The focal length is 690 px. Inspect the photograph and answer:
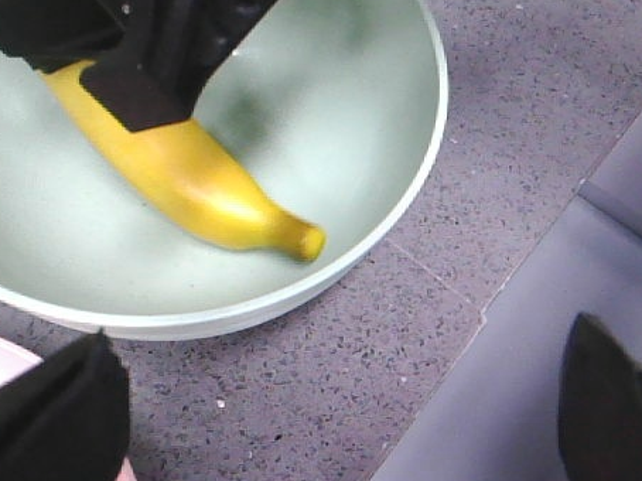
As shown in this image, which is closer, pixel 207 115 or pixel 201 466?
pixel 201 466

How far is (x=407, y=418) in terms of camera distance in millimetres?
292

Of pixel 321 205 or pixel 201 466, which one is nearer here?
pixel 201 466

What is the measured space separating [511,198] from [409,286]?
7.4cm

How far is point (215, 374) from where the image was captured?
292 mm

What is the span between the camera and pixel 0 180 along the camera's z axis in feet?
0.93

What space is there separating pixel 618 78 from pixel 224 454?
0.29m

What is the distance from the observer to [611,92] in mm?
379

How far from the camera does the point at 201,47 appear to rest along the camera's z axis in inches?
6.68

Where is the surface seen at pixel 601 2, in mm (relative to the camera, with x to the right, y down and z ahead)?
(169, -143, 409)

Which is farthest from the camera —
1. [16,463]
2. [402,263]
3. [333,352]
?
[402,263]

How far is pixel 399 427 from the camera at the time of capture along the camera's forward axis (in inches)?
11.40

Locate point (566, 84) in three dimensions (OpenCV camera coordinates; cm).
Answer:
(13.6, -8.7, 37.9)

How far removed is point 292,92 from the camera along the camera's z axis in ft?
1.07

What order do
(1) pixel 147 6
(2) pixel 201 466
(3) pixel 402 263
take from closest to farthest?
(1) pixel 147 6
(2) pixel 201 466
(3) pixel 402 263

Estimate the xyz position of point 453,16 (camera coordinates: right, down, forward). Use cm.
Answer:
(7.6, -12.9, 39.5)

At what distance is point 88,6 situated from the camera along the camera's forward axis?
20.6 centimetres

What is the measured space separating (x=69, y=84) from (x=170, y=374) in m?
0.12

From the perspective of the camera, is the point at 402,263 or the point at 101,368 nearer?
the point at 101,368

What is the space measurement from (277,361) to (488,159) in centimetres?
15.1

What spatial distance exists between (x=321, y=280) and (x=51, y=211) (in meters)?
0.14

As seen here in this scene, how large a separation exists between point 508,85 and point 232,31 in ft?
0.77

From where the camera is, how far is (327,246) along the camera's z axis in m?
0.28
